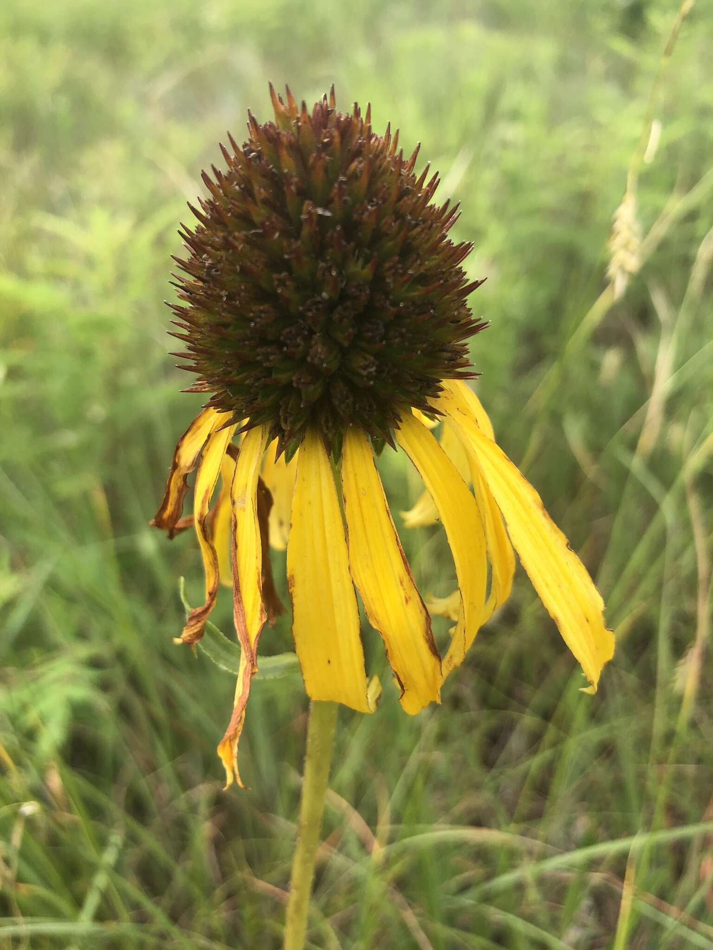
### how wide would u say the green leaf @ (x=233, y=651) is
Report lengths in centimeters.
0.3

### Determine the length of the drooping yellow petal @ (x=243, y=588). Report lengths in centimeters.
3.2

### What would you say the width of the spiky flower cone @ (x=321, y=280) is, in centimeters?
2.7

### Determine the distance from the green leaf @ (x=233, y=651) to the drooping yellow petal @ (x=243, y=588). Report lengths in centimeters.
1.0

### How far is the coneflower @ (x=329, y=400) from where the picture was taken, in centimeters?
7.9

